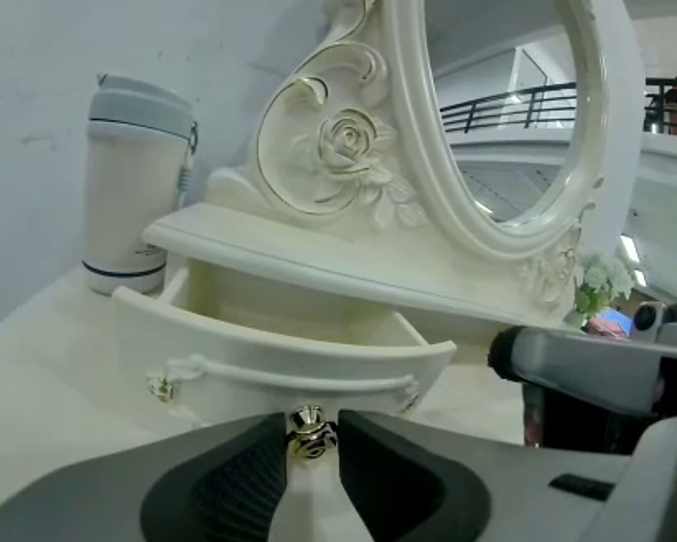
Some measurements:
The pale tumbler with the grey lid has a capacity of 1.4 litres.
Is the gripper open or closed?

It is mostly closed, with a small gap left between its fingertips.

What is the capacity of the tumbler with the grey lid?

The tumbler's capacity is 1.4 litres.

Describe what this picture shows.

A gripper reaches toward a cream dressing table with an oval mirror, carved rose decoration and an open drawer, with a pale lidded tumbler standing to the left.

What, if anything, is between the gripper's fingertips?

A shiny gold-coloured knob

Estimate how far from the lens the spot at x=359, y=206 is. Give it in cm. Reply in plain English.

Its depth is about 27.5 cm.

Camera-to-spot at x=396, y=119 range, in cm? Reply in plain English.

It's 24.8 cm away.

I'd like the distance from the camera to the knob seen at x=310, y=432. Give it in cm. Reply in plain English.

The knob seen at x=310, y=432 sits about 9.8 cm away.

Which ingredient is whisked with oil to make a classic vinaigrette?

Vinegar

